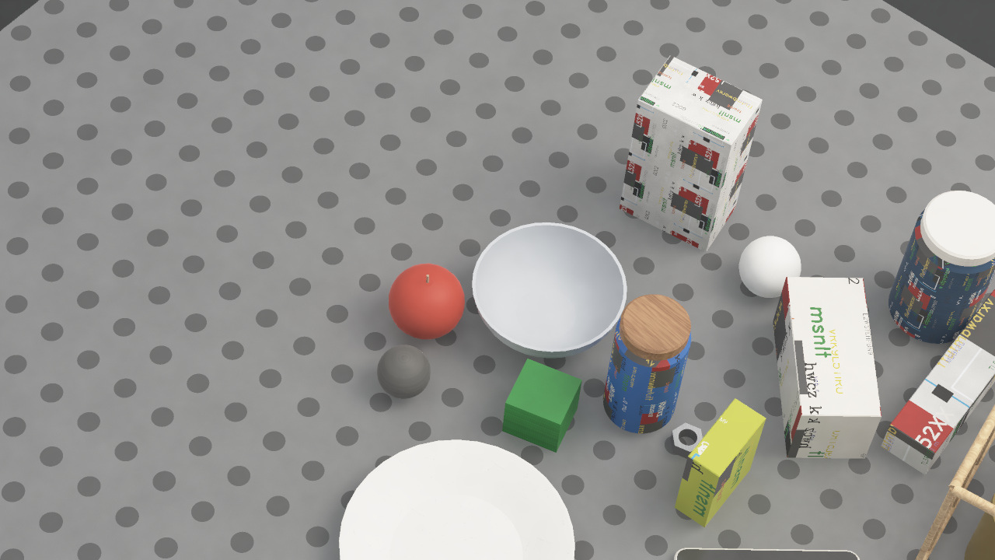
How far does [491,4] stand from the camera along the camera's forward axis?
7.095ft

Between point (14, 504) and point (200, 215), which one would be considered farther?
point (200, 215)

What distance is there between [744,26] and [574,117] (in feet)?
0.705

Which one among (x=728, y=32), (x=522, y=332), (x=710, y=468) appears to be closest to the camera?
(x=710, y=468)

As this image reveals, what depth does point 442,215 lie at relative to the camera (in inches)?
79.28

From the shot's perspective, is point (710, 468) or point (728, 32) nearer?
point (710, 468)

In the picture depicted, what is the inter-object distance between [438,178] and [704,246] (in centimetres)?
26.0

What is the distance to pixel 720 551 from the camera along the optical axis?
1.825m

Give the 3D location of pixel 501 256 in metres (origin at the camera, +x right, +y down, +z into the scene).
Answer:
(0.004, -0.022, 1.955)

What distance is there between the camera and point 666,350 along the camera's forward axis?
178.2 centimetres

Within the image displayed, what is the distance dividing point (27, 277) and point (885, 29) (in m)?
0.886

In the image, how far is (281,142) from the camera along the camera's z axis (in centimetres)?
205.1

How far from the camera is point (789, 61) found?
84.31 inches

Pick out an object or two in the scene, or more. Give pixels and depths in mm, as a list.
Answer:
- jar (647,363): 1794 mm
- block (541,405): 1848 mm

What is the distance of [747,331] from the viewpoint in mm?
1960

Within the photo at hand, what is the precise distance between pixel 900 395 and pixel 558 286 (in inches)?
12.79

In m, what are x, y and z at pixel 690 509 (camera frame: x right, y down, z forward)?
(0.166, 0.197, 1.839)

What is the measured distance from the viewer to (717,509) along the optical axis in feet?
6.058
